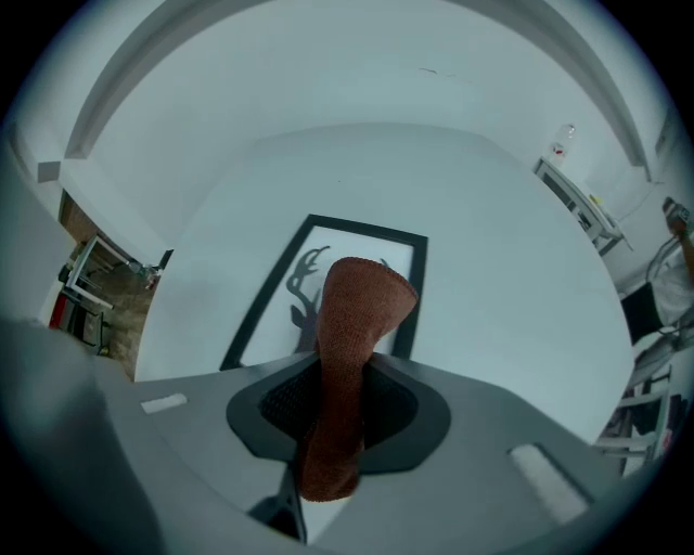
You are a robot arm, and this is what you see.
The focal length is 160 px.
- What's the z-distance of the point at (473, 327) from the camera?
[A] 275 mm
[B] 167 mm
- B
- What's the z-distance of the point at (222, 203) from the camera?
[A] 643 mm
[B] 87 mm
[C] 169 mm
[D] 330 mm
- D
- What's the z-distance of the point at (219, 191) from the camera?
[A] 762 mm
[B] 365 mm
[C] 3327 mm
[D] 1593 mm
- B
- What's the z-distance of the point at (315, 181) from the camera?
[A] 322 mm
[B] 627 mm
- A
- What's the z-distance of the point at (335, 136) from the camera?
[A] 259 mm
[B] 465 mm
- B
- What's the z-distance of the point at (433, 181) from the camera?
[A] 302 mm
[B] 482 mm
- A
